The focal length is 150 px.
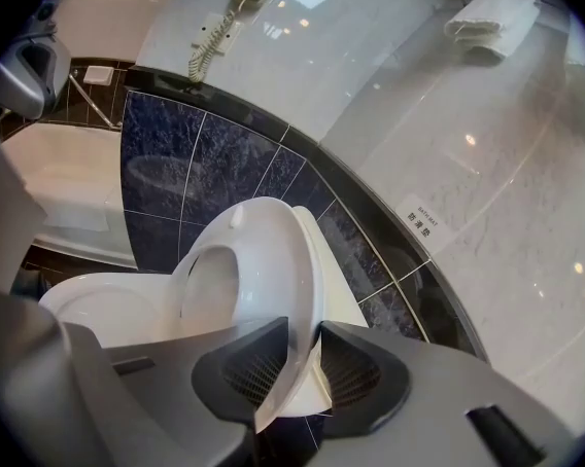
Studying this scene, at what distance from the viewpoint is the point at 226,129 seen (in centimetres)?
37.5

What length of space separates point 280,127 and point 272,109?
0.06m

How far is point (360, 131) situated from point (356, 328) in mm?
429

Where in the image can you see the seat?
(280,274)

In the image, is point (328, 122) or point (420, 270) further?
point (328, 122)

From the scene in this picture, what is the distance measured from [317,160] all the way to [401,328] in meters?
0.47

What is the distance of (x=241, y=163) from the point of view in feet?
1.52

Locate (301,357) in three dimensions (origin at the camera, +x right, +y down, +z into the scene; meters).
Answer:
(0.005, 0.088, 0.092)

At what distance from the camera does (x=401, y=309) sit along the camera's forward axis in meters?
0.20

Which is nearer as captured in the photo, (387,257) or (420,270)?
(420,270)

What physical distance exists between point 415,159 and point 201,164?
545 millimetres

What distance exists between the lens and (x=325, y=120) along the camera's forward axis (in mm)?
420

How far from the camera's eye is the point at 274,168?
50.8cm

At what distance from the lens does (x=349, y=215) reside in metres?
0.33

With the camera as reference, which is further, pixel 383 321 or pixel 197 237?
pixel 197 237

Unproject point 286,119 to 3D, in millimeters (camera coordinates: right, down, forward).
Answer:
(-20, -330, 398)

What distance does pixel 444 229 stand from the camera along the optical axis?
0.558ft

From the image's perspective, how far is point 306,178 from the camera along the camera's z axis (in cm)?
49.5
